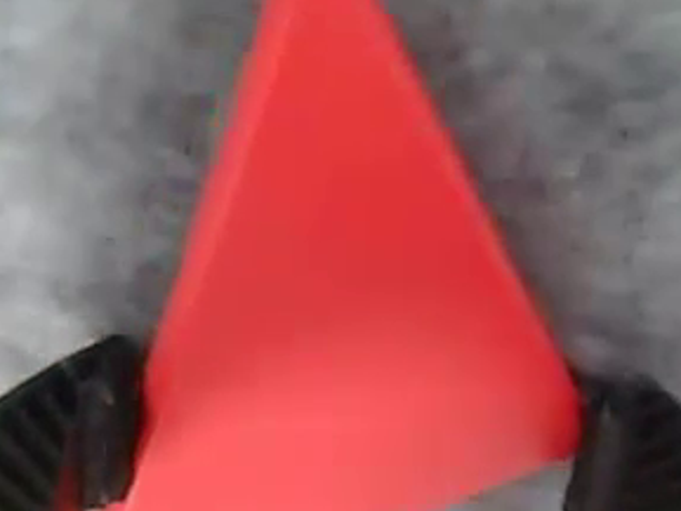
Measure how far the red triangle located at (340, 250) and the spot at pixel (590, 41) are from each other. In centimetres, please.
approximately 3.0 cm

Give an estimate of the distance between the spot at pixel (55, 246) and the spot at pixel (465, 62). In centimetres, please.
approximately 4.5 cm

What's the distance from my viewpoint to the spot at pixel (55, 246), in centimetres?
approximately 10.9 cm

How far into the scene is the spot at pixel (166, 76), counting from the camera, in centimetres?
approximately 9.9 cm

